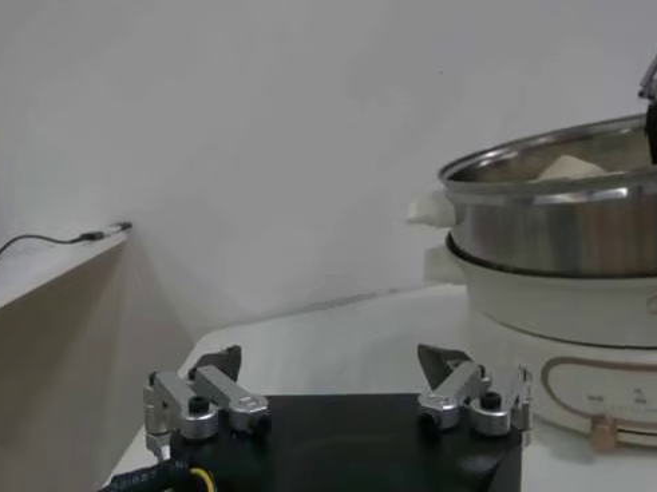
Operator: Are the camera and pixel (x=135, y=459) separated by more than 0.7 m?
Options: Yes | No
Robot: No
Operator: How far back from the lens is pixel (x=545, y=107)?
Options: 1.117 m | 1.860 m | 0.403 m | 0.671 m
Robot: 0.671 m
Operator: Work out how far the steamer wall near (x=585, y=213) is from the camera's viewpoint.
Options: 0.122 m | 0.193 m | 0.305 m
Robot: 0.305 m
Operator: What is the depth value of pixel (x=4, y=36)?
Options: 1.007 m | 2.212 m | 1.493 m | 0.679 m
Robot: 0.679 m
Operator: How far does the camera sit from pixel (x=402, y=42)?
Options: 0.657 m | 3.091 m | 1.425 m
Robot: 0.657 m
